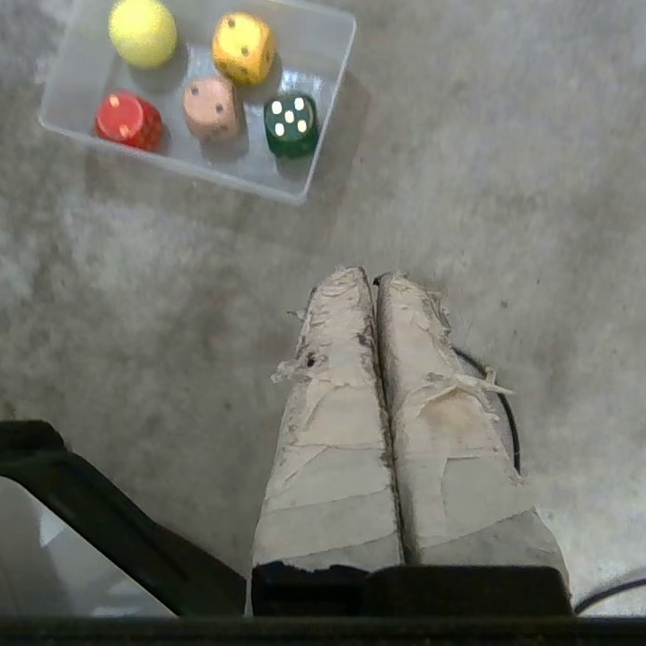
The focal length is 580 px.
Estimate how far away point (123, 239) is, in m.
0.610
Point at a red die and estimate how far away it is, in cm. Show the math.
Position in the image: (130, 126)
Edges: (98, 110), (163, 127)
Size in pixels = √((163 - 98)² + (127 - 110)²) = 67 px
Physical size ≈ 6.2 cm
Distance from the camera = focal length · physical size / size in pixels = 580 · 6.2 / 67 = 53.7 cm
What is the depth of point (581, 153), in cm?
58.3
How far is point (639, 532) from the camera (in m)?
0.572
